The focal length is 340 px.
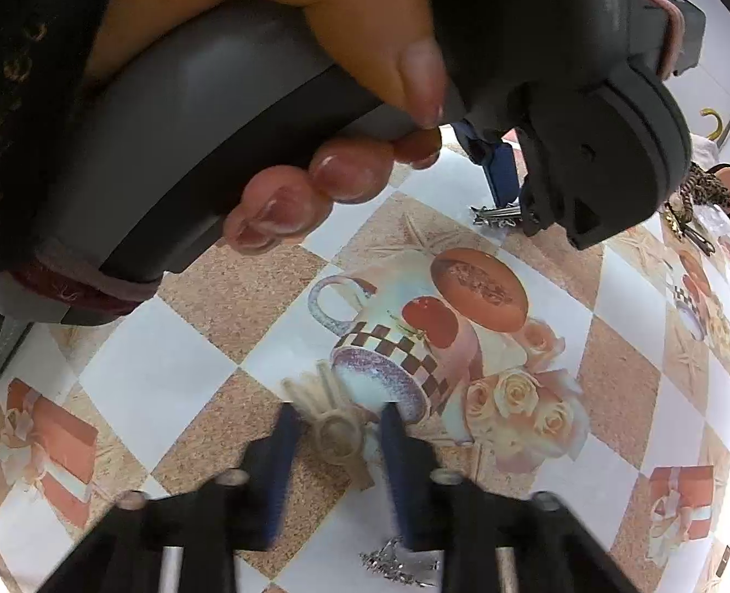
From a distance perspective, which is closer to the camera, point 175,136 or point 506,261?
point 175,136

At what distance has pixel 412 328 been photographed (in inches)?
5.73

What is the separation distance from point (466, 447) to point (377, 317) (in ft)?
0.219

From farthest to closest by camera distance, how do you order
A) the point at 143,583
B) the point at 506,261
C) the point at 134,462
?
the point at 506,261
the point at 134,462
the point at 143,583

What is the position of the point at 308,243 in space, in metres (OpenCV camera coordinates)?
(-0.028, -0.027, 0.165)

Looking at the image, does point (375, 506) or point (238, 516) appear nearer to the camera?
point (238, 516)

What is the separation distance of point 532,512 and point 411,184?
175mm

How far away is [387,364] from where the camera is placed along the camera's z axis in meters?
0.136

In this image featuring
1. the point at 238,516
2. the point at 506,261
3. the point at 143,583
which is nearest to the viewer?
the point at 143,583

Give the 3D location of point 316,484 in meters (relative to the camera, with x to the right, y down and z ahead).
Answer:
(-0.017, 0.069, 0.111)

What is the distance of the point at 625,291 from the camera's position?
0.169 meters

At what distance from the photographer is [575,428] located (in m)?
0.126

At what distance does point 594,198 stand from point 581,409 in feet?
0.346

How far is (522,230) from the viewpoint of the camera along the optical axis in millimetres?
182

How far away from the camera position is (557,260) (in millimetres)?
173

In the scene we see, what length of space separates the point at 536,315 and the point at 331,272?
10.3 centimetres

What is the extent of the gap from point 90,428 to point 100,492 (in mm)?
31

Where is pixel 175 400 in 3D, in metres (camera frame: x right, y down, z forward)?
(-0.080, 0.043, 0.121)

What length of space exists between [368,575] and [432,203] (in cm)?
18.4

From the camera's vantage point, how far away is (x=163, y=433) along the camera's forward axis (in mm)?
114

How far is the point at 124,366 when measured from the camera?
0.414 ft

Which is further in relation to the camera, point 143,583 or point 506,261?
point 506,261

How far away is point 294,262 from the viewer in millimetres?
159
